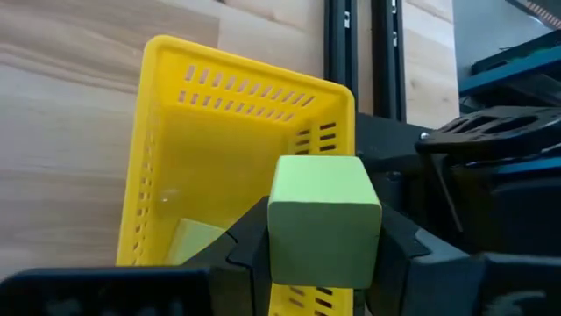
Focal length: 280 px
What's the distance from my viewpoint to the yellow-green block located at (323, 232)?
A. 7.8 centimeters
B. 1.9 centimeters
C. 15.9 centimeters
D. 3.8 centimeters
A. 7.8 centimeters
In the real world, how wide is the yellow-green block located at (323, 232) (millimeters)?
30 millimeters
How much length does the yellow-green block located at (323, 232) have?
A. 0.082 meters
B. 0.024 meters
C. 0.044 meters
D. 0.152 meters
C. 0.044 meters
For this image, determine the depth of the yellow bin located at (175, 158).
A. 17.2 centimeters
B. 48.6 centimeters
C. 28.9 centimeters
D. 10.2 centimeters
A. 17.2 centimeters
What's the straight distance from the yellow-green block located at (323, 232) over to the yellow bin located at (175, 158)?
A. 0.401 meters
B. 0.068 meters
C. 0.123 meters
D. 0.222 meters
C. 0.123 meters
